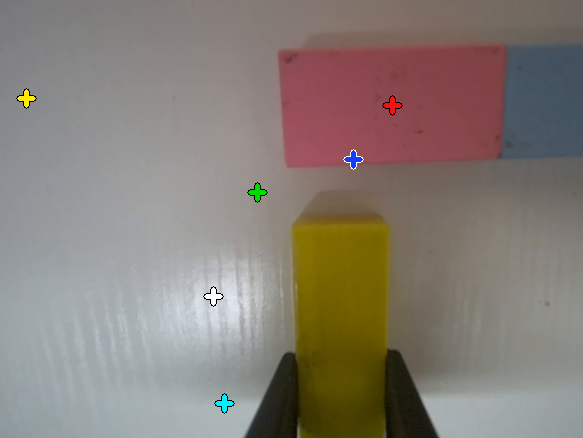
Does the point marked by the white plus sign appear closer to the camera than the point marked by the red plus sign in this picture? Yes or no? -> no
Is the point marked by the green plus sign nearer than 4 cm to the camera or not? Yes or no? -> no
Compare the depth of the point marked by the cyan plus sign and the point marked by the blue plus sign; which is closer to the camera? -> the point marked by the blue plus sign
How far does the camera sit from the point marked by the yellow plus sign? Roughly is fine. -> 10 cm
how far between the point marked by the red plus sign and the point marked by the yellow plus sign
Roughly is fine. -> 11 cm
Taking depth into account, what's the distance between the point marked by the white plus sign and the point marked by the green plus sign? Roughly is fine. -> 4 cm
